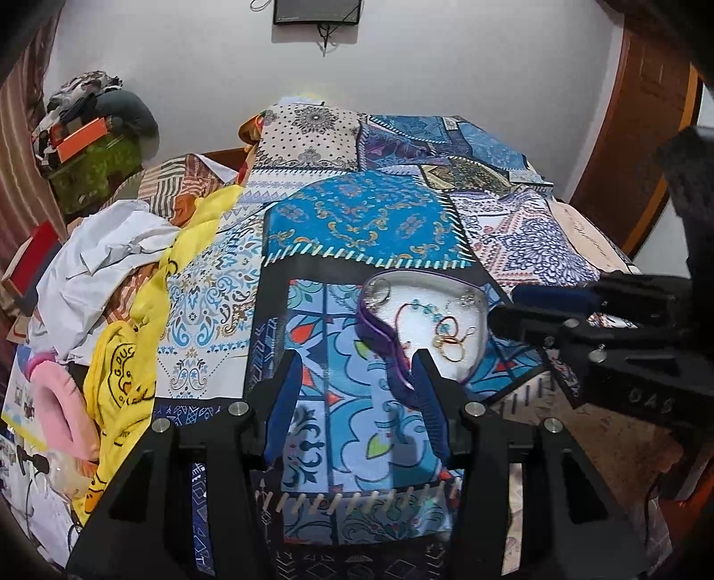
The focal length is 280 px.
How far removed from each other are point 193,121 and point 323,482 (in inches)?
65.18

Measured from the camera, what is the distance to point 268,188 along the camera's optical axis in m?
0.482

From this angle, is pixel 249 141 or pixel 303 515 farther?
pixel 249 141

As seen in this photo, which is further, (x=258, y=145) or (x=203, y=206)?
(x=258, y=145)

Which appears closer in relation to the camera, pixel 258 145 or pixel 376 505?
pixel 376 505

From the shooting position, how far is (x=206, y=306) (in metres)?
0.231

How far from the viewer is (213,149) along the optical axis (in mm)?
1253

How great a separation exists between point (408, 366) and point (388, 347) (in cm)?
2.1

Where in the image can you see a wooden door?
(647, 134)

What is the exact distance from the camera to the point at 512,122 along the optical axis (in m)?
1.325

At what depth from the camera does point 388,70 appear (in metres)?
1.087

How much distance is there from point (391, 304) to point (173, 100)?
1.626 m

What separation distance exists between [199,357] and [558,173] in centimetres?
245.7

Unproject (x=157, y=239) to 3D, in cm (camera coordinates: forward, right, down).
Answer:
(49.7, -45.6, -11.1)

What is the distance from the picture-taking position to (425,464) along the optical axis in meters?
0.137

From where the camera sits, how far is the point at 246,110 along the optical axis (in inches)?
44.89

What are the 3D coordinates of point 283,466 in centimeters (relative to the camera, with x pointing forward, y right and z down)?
(13.6, -4.5, 10.8)

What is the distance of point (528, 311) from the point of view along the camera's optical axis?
0.118m
